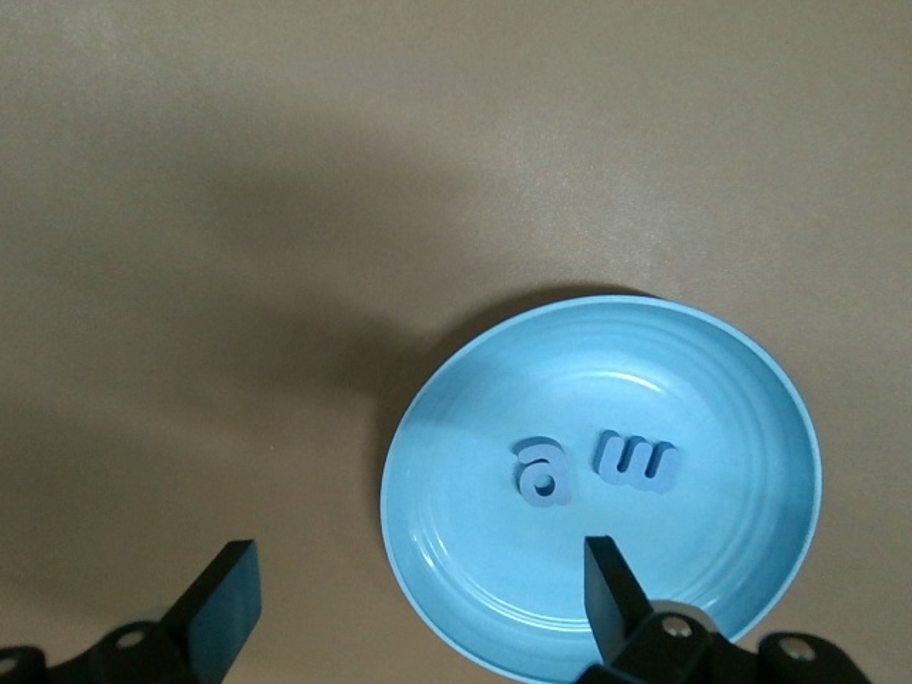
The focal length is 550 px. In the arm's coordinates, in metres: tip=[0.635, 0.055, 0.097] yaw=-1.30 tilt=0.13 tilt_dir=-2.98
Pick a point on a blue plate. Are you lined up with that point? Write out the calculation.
Blue plate: pixel (456, 429)
Going straight down, the gripper lands at: (435, 432)
Offset right in the image ≈ 0.009 m
Offset up in the image ≈ 0.000 m
Image right, in the arm's axes = (cos(yaw), sin(yaw)) = (cos(-1.30), sin(-1.30)) = (0.267, -0.964)
Image up, in the arm's axes = (-sin(yaw), cos(yaw)) = (0.964, 0.267)
Move = offset right × image right + offset up × image up = 0.009 × (0.267, -0.964) + 0.000 × (0.964, 0.267) = (0.002, -0.009) m
New position = tip + move = (0.635, 0.055) + (0.002, -0.009) = (0.637, 0.046) m
Distance to move = √(0.002² + (-0.009)²) = 0.009 m
Lined up (within 0.02 m)? 0.009 < 0.02, so yes
